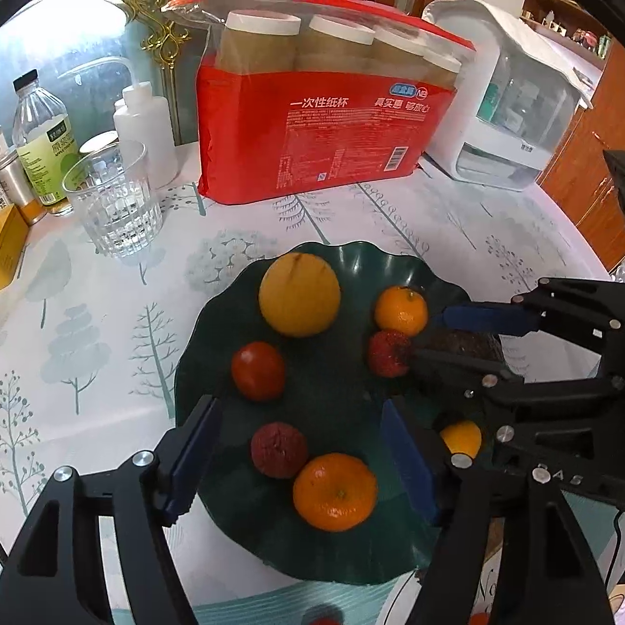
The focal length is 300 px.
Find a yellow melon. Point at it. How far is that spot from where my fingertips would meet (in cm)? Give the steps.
Where the fingertips would meet: at (298, 402), depth ~ 13.1 cm
Yellow melon: at (299, 296), depth ~ 17.1 cm
Forward = object depth - fingertip depth = 17.1 - 13.1 = 4.0 cm
Right of the fingertips ~ 0.1 cm
Down from the fingertips ~ -5.2 cm
Straight-line distance = sqrt(forward**2 + right**2 + down**2) = sqrt(4.0**2 + 0.1**2 + (-5.2)**2) = 6.6 cm
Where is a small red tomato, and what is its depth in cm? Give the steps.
Pixel: (256, 365)
Opposite edges: (257, 341), (257, 401)
Apparent size = 401 - 341 = 60 px
Physical size ~ 3.6 cm
Distance from the camera = focal length * physical size / apparent size = 300 * 3.6 / 60 = 18.0 cm
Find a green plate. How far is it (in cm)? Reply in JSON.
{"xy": [331, 395], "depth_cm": 19.1}
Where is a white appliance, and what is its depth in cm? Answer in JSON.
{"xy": [499, 133], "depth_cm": 26.2}
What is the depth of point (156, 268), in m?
0.23
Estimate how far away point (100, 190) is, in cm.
17.6
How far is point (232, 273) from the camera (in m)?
0.24
